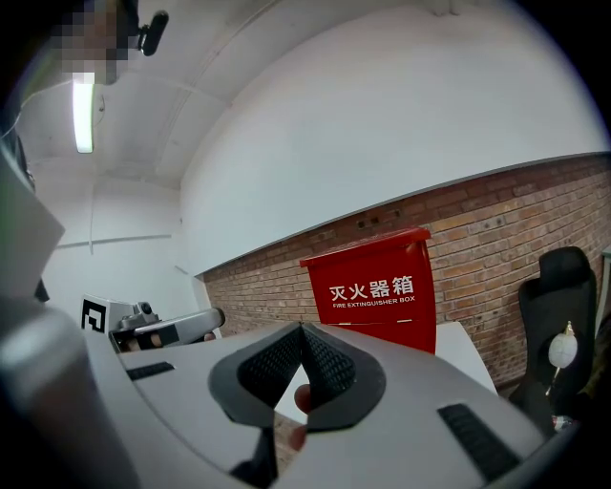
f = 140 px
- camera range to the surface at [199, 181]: 1542 mm
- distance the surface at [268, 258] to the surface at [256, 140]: 945 mm
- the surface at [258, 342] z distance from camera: 79 mm
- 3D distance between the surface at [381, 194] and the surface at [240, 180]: 1050 mm
